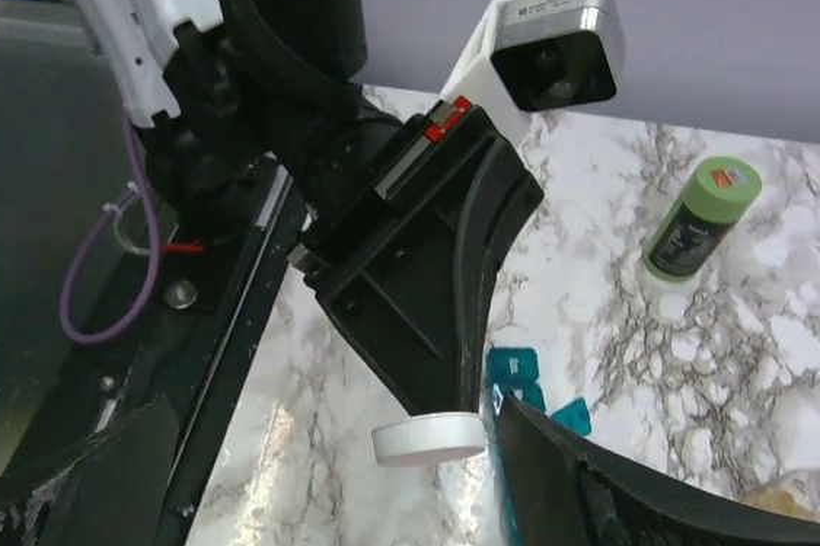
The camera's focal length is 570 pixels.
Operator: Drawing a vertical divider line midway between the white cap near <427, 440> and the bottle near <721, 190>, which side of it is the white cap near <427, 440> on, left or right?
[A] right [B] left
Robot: B
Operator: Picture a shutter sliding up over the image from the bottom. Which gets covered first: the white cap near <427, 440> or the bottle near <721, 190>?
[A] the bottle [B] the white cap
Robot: B
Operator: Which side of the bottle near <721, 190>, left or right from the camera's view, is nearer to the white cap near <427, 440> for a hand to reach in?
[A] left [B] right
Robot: A
